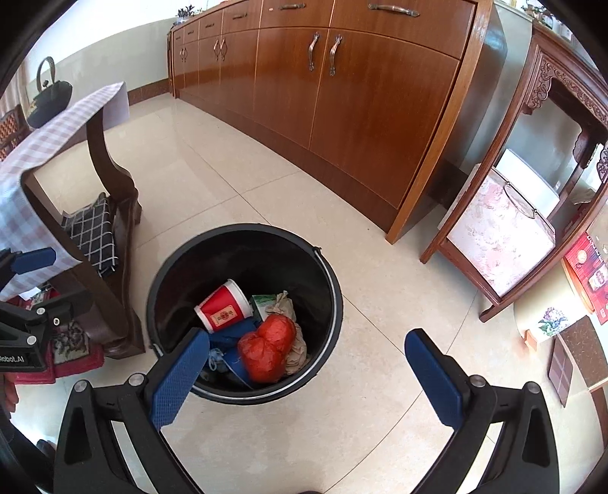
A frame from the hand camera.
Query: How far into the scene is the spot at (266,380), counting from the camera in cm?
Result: 28.9cm
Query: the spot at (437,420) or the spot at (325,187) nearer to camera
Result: the spot at (437,420)
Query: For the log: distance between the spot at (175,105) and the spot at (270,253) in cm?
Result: 195.0cm
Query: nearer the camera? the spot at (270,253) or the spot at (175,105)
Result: the spot at (270,253)
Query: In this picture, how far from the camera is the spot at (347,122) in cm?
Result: 57.2cm
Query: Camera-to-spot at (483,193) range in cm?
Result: 43.0cm
